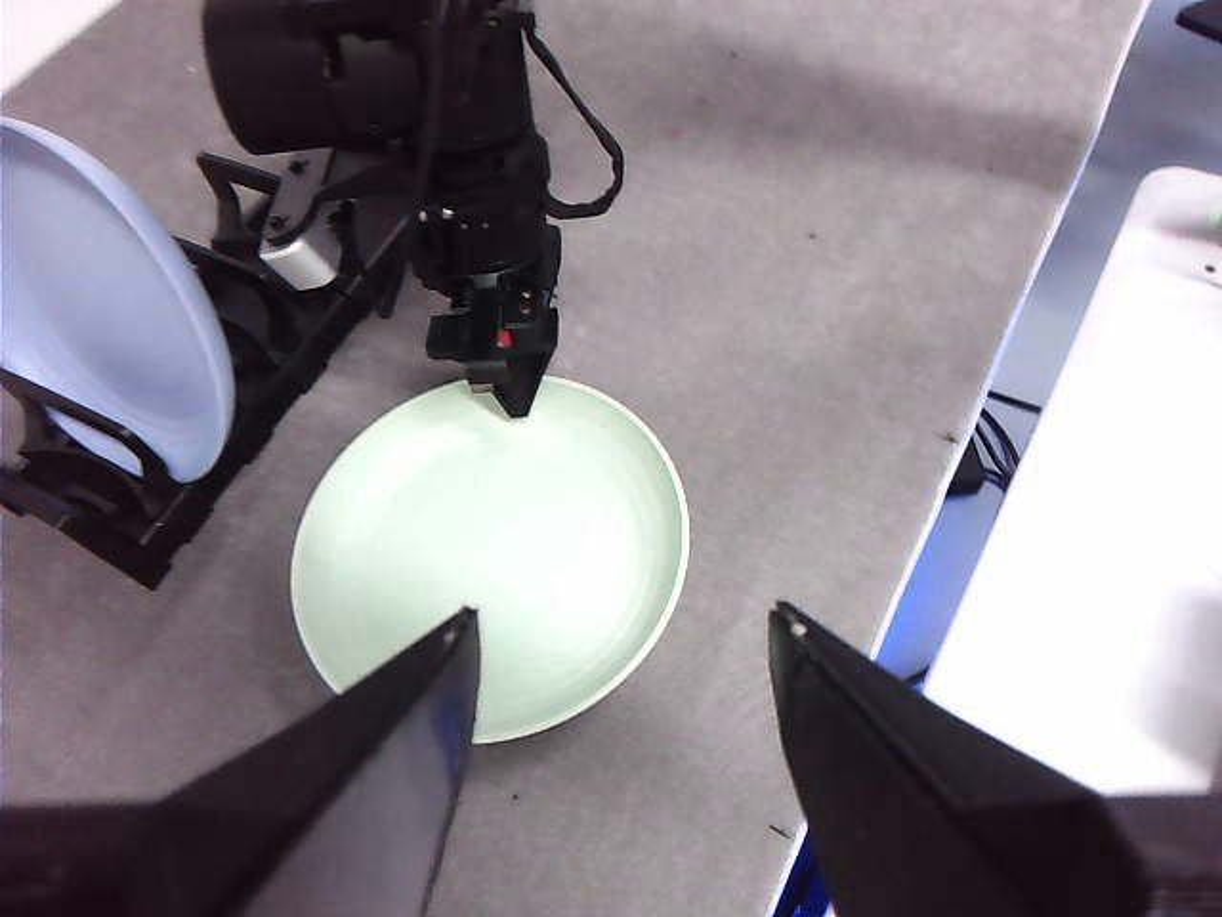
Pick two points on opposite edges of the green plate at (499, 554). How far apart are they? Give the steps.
Actual span ≈ 19.8 cm
Edge pixels: (320, 485), (668, 616)
Apparent span = √((668 - 320)² + (616 - 485)²) = 372 px
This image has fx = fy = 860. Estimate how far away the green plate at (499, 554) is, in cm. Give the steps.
Depth = focal length · actual span / apparent span = 860 · 19.8 / 372 = 45.8 cm
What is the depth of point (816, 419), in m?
0.48
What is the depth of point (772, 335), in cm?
50.5
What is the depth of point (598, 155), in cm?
59.1
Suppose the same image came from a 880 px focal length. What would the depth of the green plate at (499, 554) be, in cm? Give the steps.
Depth = focal length · actual span / apparent span = 880 · 19.8 / 372 = 46.8 cm
